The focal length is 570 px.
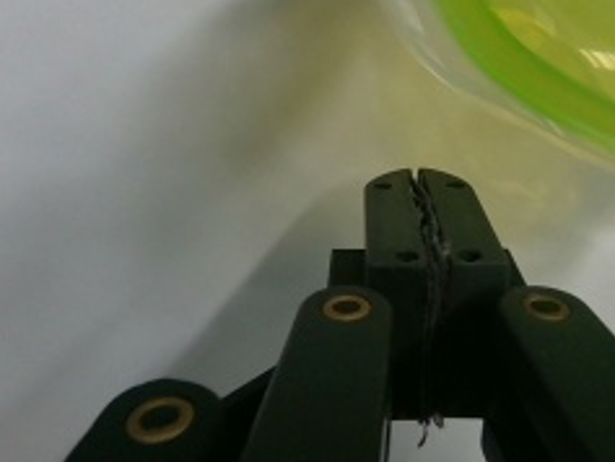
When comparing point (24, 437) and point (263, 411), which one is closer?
point (263, 411)

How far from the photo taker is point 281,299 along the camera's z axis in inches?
4.68

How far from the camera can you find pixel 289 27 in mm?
147

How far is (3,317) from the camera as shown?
11.1 centimetres

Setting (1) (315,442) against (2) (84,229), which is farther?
(2) (84,229)

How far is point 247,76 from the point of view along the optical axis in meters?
0.139

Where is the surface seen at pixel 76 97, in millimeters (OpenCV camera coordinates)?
(-52, -30, 130)

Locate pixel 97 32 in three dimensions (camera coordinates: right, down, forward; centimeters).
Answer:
(-5.0, -4.8, 13.8)

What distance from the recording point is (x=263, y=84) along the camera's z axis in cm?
13.9

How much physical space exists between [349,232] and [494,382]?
5.8 centimetres

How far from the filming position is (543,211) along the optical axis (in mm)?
125

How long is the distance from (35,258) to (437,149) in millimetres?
88

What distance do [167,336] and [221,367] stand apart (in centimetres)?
1.2

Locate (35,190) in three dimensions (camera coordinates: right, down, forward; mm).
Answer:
(-56, -8, 121)

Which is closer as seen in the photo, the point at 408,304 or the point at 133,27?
the point at 408,304

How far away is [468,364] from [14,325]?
8.3 centimetres

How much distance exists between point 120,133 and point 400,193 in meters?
0.067

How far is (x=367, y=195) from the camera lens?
98mm

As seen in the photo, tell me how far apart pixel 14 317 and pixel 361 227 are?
2.80 inches

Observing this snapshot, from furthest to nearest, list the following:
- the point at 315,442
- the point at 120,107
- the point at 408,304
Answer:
the point at 120,107
the point at 408,304
the point at 315,442

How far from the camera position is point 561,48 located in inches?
6.14

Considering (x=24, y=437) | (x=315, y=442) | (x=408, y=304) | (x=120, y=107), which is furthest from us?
(x=120, y=107)

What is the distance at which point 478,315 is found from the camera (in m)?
0.076
